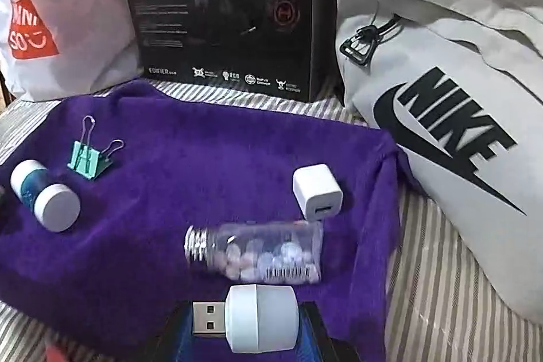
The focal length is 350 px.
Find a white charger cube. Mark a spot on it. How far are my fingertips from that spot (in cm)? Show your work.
Where the fingertips would meet: at (249, 317), depth ≈ 12.9 cm
White charger cube: at (318, 191), depth ≈ 23.0 cm
Forward = object depth − fingertip depth = 23.0 − 12.9 = 10.1 cm
Right of the fingertips ≈ 4.6 cm
Down from the fingertips ≈ -5.6 cm
Total distance = √(forward² + right² + down²) = √(10.1² + 4.6² + (-5.6)²) = 12.4 cm
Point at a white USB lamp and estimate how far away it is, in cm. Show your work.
Pixel: (259, 319)
Edge pixels: (245, 284), (245, 353)
Size in pixels = 353 − 284 = 69 px
True size ≈ 2.3 cm
Depth = focal length × true size ÷ size in pixels = 350 × 2.3 ÷ 69 = 11.7 cm
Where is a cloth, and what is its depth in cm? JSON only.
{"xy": [182, 175], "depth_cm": 28.6}
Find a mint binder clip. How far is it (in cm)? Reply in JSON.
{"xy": [90, 159], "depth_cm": 28.9}
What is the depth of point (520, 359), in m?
0.17
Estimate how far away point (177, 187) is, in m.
0.28
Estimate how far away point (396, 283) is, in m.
0.22
